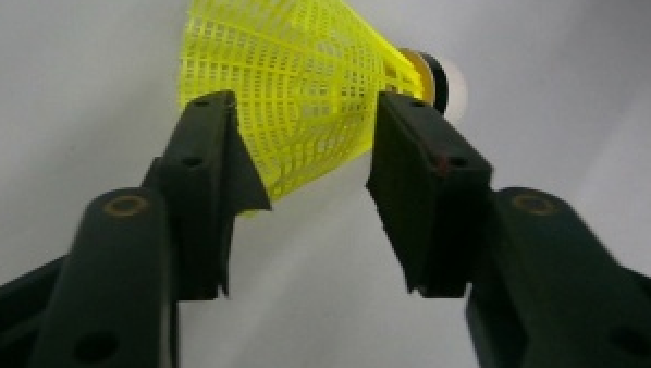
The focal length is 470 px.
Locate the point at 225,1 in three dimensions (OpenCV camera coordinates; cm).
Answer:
(-2.7, -4.9, 12.1)

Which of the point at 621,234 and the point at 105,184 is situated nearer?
the point at 105,184

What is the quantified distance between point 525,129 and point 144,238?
0.492 feet

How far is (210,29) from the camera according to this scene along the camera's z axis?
4.80 inches

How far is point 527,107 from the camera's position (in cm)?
17.6

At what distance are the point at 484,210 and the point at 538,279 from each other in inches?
0.74

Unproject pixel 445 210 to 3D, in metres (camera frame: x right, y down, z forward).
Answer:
(0.019, 0.004, 0.079)

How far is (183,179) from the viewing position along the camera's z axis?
0.075m

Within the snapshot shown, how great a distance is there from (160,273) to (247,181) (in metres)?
0.040

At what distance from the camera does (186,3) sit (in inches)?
5.04

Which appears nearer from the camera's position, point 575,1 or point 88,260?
point 88,260

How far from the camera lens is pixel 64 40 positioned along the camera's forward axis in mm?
118

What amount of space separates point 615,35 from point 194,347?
0.190 metres

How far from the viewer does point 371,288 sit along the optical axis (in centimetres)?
15.9

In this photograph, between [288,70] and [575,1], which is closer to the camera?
[288,70]

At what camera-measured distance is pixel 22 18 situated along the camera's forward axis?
11.4 centimetres

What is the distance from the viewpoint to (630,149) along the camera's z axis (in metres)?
0.196
